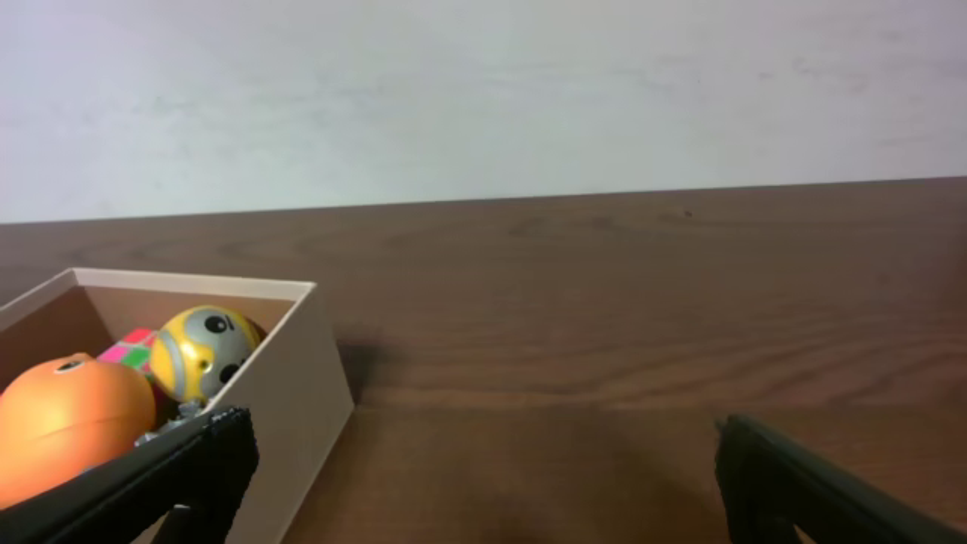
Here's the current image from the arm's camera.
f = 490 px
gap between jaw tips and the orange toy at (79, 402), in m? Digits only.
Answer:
0.235
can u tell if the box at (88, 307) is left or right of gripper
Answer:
left
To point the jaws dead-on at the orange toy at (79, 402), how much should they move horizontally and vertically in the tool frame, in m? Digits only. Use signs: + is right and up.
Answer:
-0.190, -0.082
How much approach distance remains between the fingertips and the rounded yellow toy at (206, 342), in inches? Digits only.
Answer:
6.2
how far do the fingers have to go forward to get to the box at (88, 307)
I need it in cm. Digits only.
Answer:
20.8
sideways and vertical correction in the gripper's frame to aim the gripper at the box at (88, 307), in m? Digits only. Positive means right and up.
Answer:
-0.260, -0.085
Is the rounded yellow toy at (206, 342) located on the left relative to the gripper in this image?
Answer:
Yes.
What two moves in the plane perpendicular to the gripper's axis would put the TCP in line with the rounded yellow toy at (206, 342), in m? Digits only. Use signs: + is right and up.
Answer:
-0.153, -0.078
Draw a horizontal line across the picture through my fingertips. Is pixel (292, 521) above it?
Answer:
No.
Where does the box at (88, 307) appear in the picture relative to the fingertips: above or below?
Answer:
Above.
